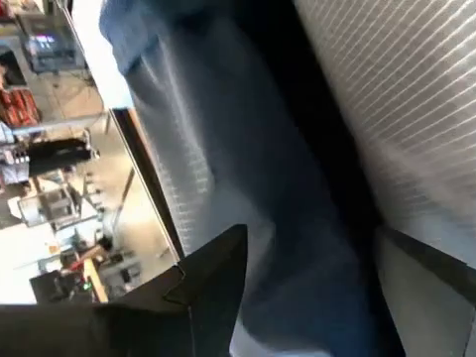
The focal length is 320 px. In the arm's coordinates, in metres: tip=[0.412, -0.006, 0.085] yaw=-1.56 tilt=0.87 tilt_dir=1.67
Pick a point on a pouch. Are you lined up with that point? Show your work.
Pouch: pixel (461, 119)
Going straight down, the gripper lands at: (326, 230)
Gap right in the image: about 0.025 m
Gap up in the image: about 0.040 m
Image right, in the arm's axes = (cos(yaw), sin(yaw)) = (cos(-1.56), sin(-1.56)) = (0.011, -1.000)
Image up, in the arm's axes = (-sin(yaw), cos(yaw)) = (1.000, 0.011)
Move = gap right * image right + gap up * image up = 0.025 * (0.011, -1.000) + 0.040 * (1.000, 0.011) = (0.040, -0.025) m
Goal = tip + move = (0.412, -0.006) + (0.040, -0.025) = (0.452, -0.031) m
Length of the move = sqrt(0.040^2 + (-0.025)^2) = 0.047 m
Lined up (within 0.02 m)? 0.047 >= 0.02, so no
